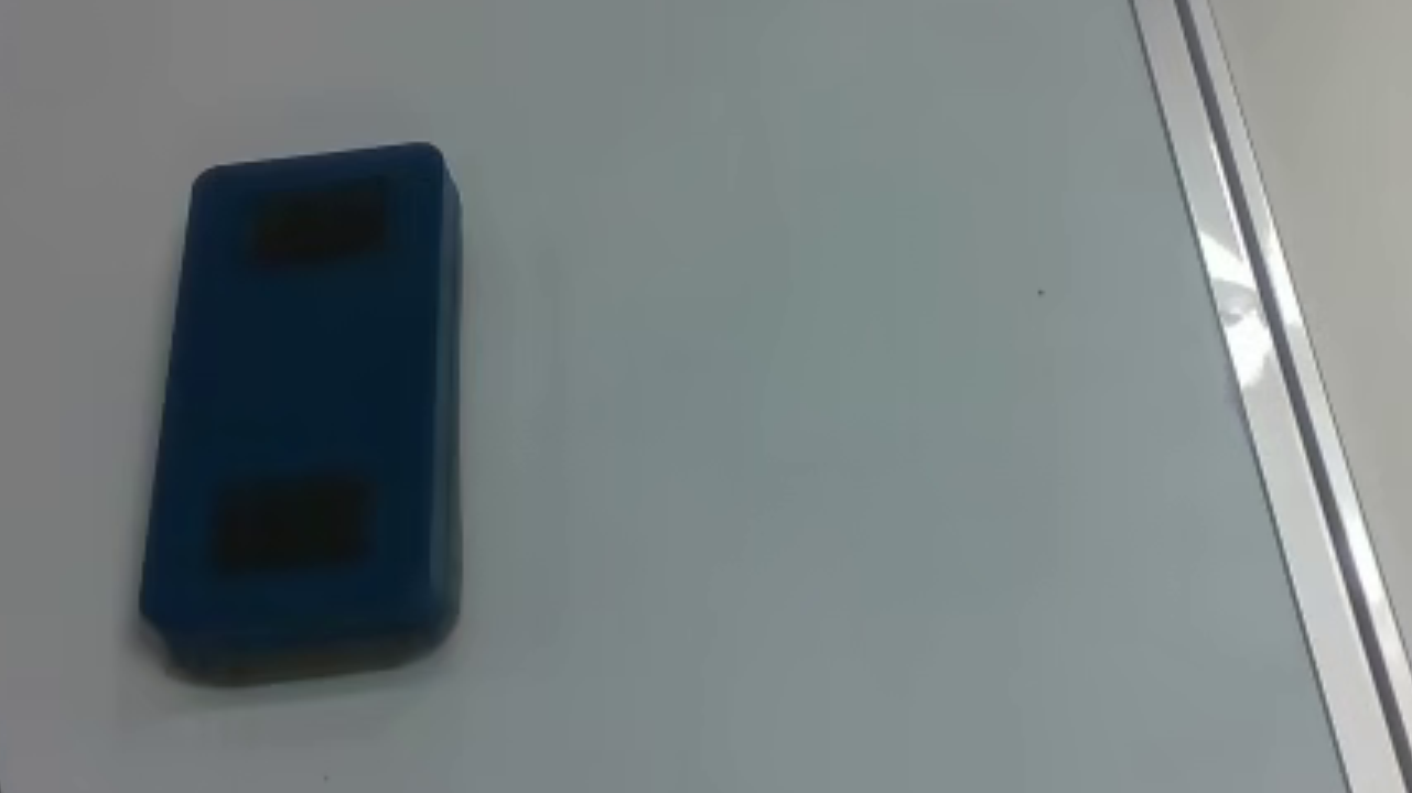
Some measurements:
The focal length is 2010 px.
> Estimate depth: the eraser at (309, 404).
It's roughly 39.8cm from the lens.
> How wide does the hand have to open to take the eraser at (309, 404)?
About 5.7cm, judging by the image.
